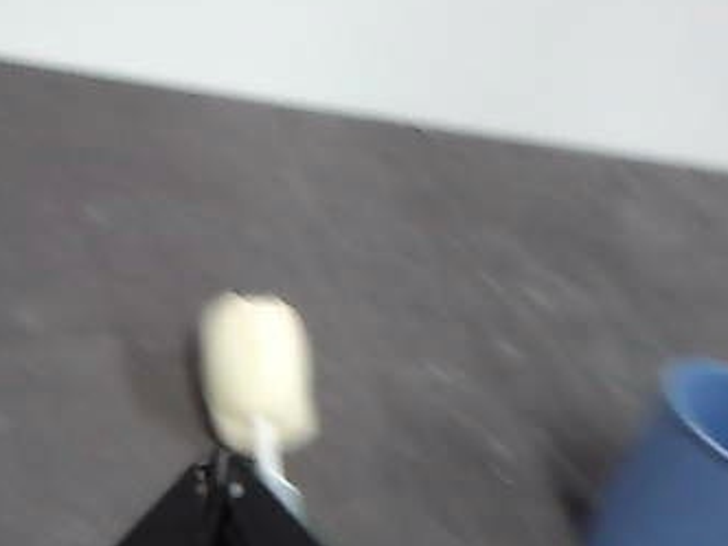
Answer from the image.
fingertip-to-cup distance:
37.3 cm
